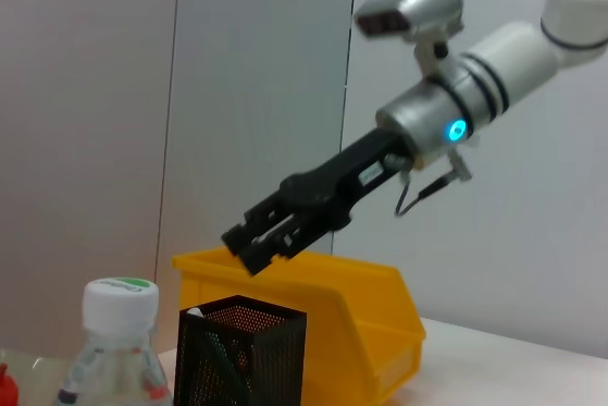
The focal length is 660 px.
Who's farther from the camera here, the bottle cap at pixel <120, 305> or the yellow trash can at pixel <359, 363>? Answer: the yellow trash can
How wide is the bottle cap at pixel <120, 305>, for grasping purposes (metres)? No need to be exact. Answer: 0.03m
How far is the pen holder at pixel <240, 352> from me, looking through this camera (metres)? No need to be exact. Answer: 0.47m
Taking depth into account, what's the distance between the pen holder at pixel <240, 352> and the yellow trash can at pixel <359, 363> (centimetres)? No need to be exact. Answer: 13cm
